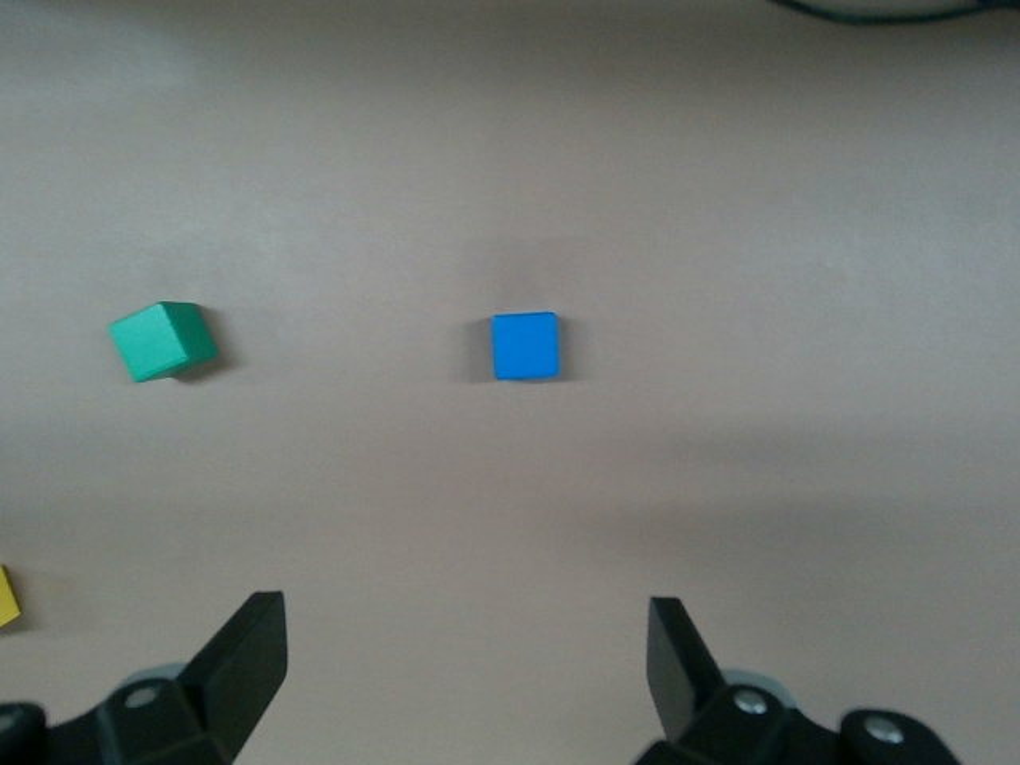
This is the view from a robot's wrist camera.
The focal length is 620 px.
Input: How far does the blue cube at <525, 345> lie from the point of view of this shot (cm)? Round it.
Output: 47 cm or so.
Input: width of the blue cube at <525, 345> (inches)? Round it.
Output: I'd say 2 in.
